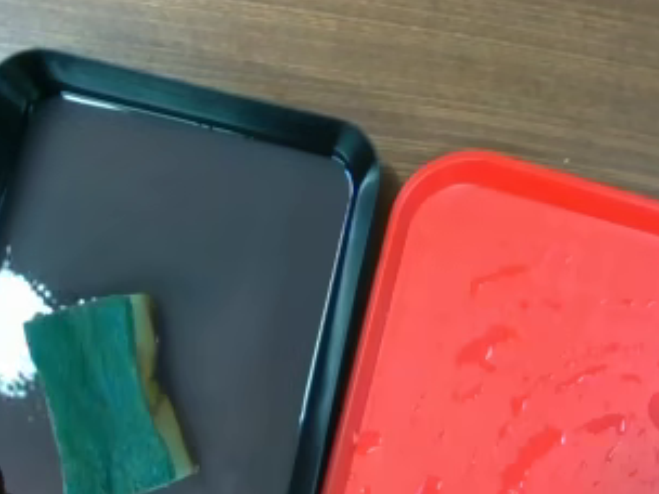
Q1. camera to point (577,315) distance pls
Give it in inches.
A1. 14.6

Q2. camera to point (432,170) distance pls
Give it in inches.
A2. 14.2

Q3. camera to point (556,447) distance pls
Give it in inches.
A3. 14.2

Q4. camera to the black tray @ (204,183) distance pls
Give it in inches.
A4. 14.3

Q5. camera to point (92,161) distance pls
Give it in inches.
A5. 14.1

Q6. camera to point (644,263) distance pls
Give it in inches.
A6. 14.9

